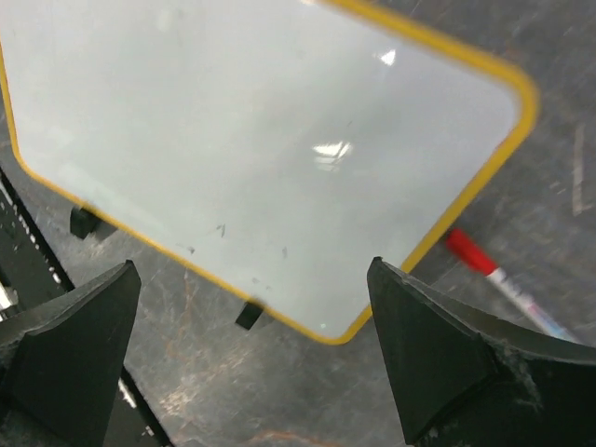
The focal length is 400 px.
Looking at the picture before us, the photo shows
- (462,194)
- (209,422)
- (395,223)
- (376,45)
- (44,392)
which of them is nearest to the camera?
(44,392)

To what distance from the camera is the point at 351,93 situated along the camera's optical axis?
0.188 m

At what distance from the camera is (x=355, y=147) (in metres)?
0.202

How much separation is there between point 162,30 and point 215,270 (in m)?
0.165

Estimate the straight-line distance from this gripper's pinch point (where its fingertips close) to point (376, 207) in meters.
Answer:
0.094

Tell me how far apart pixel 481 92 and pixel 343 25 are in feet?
0.207

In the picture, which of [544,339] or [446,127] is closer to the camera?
[544,339]

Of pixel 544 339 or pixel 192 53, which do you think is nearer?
pixel 544 339

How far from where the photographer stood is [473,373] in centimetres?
8.1

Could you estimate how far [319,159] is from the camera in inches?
8.39

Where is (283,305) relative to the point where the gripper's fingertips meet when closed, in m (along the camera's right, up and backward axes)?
(0.006, -0.042, -0.143)

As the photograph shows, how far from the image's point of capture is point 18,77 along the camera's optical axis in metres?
0.252

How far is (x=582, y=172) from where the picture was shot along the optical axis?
1.088ft

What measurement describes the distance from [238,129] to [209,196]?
0.055 m

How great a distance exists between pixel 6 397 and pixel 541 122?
0.377 meters

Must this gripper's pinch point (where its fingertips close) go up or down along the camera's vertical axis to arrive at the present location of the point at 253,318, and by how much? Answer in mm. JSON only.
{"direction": "down", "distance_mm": 54}

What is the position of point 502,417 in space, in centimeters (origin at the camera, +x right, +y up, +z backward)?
(3.5, -3.3, -7.2)

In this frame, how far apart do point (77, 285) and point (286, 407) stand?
0.665 feet

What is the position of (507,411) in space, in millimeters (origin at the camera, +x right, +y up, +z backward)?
(35, -31, -70)

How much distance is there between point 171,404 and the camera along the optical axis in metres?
0.322

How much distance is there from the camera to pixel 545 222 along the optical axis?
0.330m

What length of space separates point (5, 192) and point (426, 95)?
0.353 m

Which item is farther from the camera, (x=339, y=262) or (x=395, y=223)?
(x=339, y=262)

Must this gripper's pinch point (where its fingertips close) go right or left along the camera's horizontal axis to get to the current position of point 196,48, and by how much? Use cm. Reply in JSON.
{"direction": "left", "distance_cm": 3.5}

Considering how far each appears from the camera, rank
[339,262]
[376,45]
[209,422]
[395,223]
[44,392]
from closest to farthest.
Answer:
[44,392] < [376,45] < [395,223] < [339,262] < [209,422]

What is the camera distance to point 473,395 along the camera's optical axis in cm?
8.1

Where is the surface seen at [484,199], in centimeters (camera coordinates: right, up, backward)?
(14.5, 1.9, -33.1)
